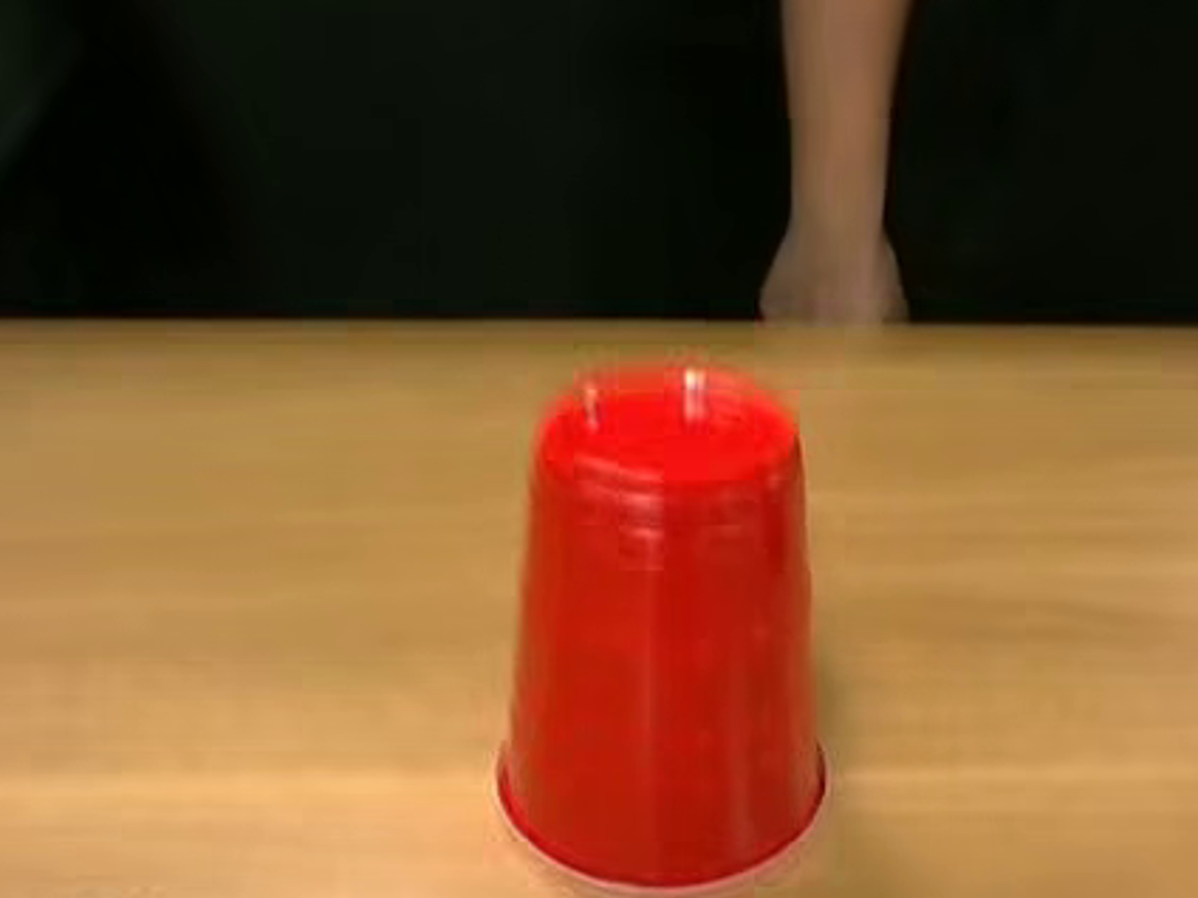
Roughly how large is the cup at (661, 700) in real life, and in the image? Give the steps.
Real size ≈ 13.1 cm
Edge pixels: (661, 368), (661, 890)
Apparent size = 890 - 368 = 522 px
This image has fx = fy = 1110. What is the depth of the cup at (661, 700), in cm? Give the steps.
Distance = focal length × real size / apparent size = 1110 × 13.1 / 522 = 27.9 cm
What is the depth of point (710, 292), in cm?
63.0
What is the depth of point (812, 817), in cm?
30.2
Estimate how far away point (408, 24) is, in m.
0.555
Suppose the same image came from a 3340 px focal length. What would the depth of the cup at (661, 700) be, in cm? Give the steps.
Distance = focal length × real size / apparent size = 3340 × 13.1 / 522 = 83.8 cm
